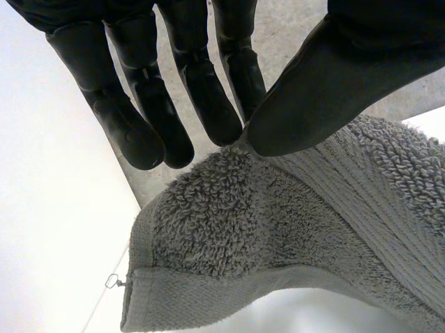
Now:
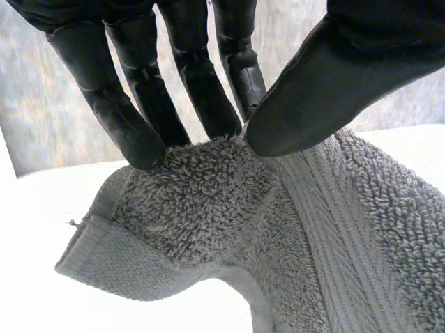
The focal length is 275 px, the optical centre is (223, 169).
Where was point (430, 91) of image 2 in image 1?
out of view
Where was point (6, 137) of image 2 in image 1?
[129, 179]
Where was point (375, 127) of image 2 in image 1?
out of view
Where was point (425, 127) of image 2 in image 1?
out of view
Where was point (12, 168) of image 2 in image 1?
[139, 207]
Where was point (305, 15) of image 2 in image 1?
out of view
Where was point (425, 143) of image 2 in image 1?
out of view
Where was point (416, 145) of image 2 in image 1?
out of view
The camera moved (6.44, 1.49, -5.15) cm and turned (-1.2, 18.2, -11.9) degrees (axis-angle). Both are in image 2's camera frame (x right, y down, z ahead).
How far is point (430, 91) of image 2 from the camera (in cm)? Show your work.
In image 1: out of view, so can't triangulate
Depth by eye ≈ 85.2 cm
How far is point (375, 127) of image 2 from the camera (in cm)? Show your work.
In image 1: out of view, so can't triangulate
Depth by eye ≈ 83.6 cm
